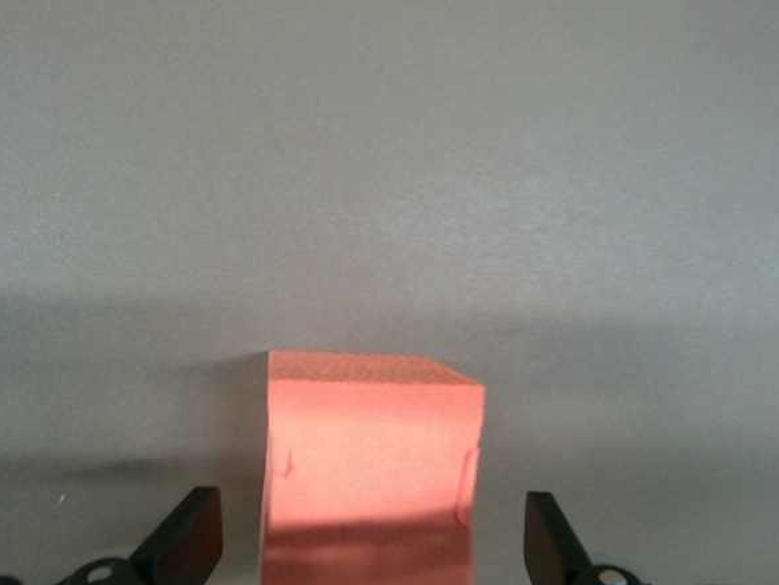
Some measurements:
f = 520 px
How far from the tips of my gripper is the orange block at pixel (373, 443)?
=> 4.6 cm
